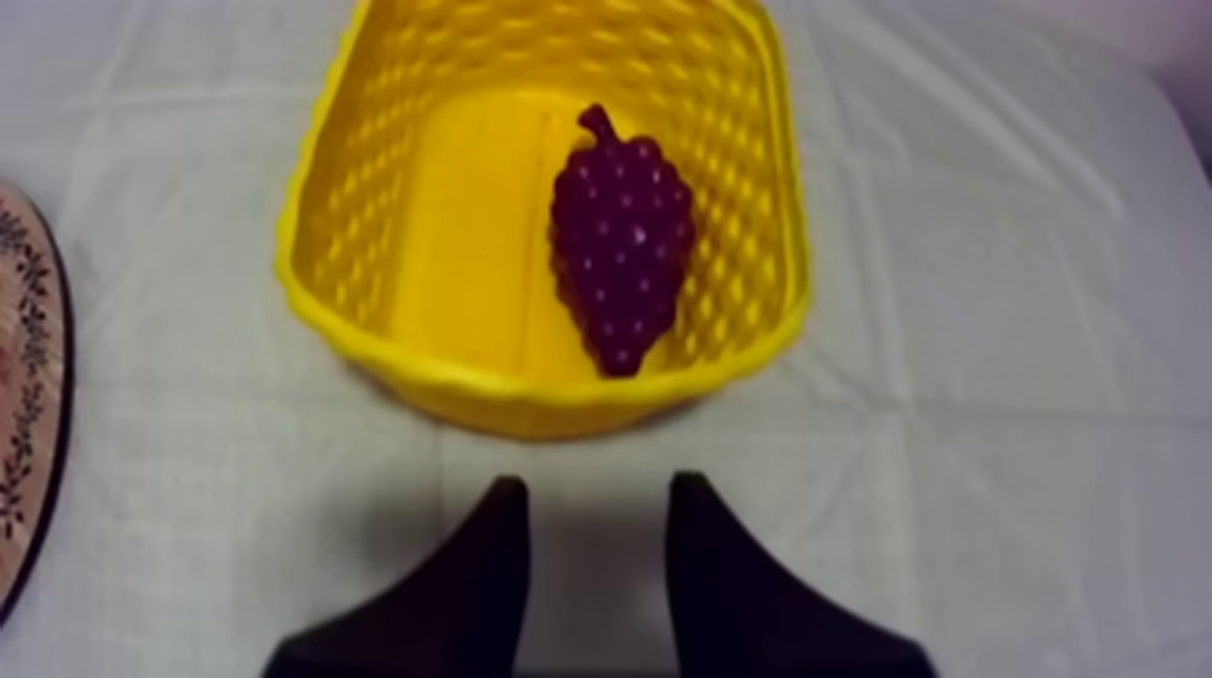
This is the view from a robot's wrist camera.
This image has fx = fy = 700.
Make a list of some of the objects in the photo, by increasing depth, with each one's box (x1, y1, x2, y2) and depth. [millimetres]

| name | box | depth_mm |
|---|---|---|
| purple toy grapes | [552, 105, 696, 377] | 294 |
| yellow plastic basket | [276, 0, 810, 438] | 318 |

